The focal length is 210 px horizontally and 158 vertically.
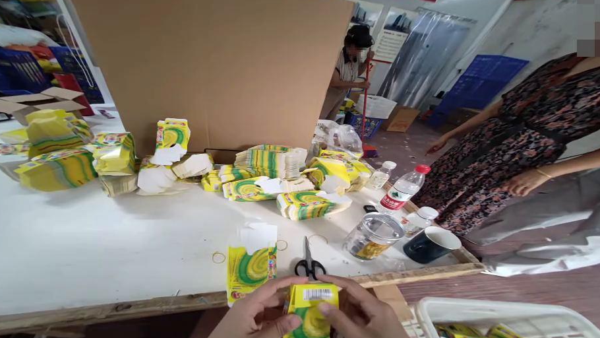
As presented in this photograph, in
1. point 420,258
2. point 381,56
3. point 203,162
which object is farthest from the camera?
point 381,56

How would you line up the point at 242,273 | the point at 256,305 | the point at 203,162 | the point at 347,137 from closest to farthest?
the point at 256,305 < the point at 242,273 < the point at 203,162 < the point at 347,137

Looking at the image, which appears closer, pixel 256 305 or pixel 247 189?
pixel 256 305

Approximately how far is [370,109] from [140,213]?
324.5cm

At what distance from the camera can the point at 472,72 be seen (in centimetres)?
427.9

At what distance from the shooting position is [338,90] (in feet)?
6.975

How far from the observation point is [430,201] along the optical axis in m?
1.113

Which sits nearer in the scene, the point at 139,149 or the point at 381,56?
the point at 139,149

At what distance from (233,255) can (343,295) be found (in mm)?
197

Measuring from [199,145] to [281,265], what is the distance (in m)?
0.570

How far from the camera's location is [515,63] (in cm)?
385.3

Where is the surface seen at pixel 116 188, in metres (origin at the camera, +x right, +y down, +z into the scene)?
(-0.480, 0.069, 0.496)

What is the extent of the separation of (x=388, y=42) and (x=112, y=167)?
17.423 feet

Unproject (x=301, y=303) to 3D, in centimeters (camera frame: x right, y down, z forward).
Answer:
(0.2, 20.9, 21.8)

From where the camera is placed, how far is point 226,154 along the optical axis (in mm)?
737

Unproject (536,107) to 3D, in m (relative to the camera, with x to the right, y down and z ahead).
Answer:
(0.814, -0.272, 0.810)

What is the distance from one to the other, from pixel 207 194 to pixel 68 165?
365mm

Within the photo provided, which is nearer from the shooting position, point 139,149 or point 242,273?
point 242,273

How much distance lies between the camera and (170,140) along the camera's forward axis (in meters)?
0.546

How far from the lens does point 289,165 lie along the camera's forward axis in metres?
0.554

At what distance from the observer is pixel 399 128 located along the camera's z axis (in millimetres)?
3931

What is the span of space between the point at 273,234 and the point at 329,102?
205.9 cm

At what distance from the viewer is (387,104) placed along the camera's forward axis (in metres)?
3.202
